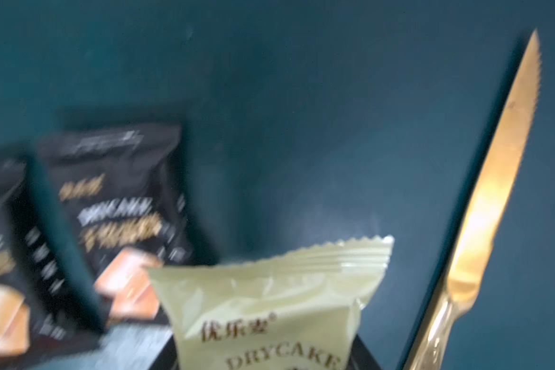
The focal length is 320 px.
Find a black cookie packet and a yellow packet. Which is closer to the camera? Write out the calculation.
Black cookie packet: pixel (112, 176), depth: about 11.9 cm
Yellow packet: pixel (263, 319), depth: about 6.7 cm
Compare the depths: 6.7 < 11.9
Answer: yellow packet
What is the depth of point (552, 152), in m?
0.151
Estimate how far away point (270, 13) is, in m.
0.130
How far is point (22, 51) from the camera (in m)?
0.127
